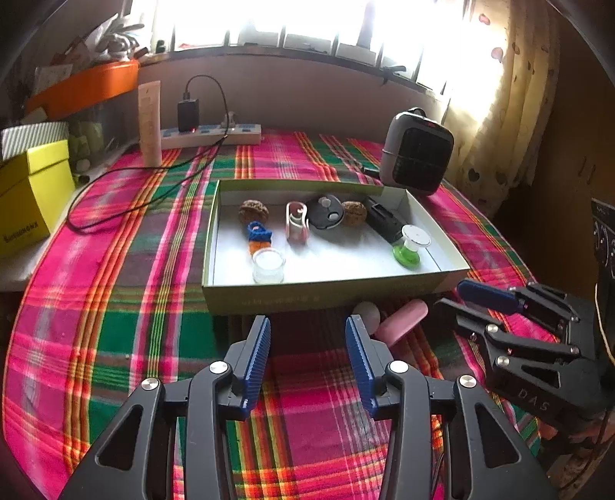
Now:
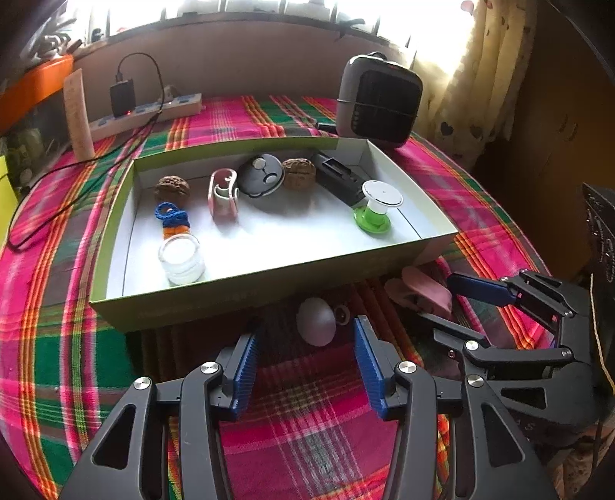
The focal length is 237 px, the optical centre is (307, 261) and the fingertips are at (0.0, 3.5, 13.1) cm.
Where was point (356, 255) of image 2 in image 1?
[393, 278]
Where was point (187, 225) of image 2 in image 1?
[269, 242]
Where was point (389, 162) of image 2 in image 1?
[421, 209]
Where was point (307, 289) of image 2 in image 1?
[358, 299]
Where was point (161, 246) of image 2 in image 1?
[254, 254]
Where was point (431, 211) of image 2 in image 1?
[451, 253]
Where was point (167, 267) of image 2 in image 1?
[258, 271]
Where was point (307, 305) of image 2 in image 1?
[360, 306]
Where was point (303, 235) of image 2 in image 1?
[355, 261]
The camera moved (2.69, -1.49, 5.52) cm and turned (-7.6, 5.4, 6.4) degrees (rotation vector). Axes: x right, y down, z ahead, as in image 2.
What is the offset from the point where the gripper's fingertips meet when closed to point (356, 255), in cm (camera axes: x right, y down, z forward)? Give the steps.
Same point in image 1: (393, 278)
Lens distortion: small
Without the rotation = (393, 278) rotated by (7.6, -5.4, -6.4) degrees = (368, 238)
Shift in y = 238 - 255 = -17 px
Pixels from centre = 238 - 261 = -23 px
Depth = (focal length * move down - pixels from centre * move ahead) / shift = (237 * (-1.49) - (-23) * 5.52) / (-17) = (-353.13 - (-126.96)) / (-17) = -226.17 / (-17) = 13.3 cm
Right of the camera = (x - centre x) * depth / focal length = (356 - 307) * 13.3 / 237 = 2.7 cm
Down from the camera = (y - centre y) * depth / focal length = (255 - 261) * 13.3 / 237 = -0.3 cm
From the fingertips = (right, down, depth) - fingertips = (2.7, -0.3, 13.3) - (0.0, 3.5, 13.1) = (2.7, -3.8, 0.2) cm
If I closed now, would that point be between the fingertips? no
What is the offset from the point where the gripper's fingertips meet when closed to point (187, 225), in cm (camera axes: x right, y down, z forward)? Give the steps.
Same point in image 1: (269, 242)
Lens distortion: too large to triangulate
Depth by eye ≈ 14.9 cm
Right of the camera ≈ -8.4 cm
Down from the camera ≈ -2.5 cm
From the fingertips = (right, down, depth) - fingertips = (-8.4, -2.5, 14.9) - (0.0, 3.5, 13.1) = (-8.4, -6.0, 1.8) cm
If I closed now, would that point be between the fingertips? no
